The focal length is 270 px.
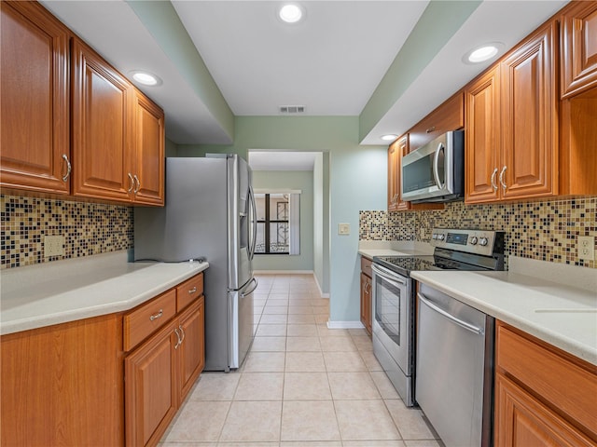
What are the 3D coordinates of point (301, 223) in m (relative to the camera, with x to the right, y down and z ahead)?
(0.08, 0.01, 6.41)

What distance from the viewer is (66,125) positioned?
120 centimetres

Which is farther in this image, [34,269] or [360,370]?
[360,370]

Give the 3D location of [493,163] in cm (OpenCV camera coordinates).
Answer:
(108, -33, 152)

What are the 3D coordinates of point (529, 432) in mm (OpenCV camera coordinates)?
(775, 703, 922)

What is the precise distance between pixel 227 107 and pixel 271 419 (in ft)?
8.77

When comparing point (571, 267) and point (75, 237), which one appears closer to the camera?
point (571, 267)

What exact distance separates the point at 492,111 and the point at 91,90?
82.4 inches

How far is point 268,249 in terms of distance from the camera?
6547 mm

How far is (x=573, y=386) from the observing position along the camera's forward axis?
31.1 inches

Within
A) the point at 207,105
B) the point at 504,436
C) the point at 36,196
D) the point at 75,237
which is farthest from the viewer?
the point at 207,105

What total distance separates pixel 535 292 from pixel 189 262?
211 centimetres

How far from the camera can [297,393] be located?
1.95 m

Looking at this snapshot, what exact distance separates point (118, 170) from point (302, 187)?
4.99m

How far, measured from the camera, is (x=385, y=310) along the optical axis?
86.7 inches

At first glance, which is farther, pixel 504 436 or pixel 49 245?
pixel 49 245

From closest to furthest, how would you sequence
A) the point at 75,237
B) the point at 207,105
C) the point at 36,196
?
the point at 36,196
the point at 75,237
the point at 207,105

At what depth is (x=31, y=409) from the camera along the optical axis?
95cm

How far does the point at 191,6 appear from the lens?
1537mm

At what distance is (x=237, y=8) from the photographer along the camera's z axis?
5.16 feet

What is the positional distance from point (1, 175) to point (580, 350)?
186 centimetres

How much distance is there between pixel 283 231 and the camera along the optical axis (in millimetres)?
6629

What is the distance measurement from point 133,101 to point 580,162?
2.33 m
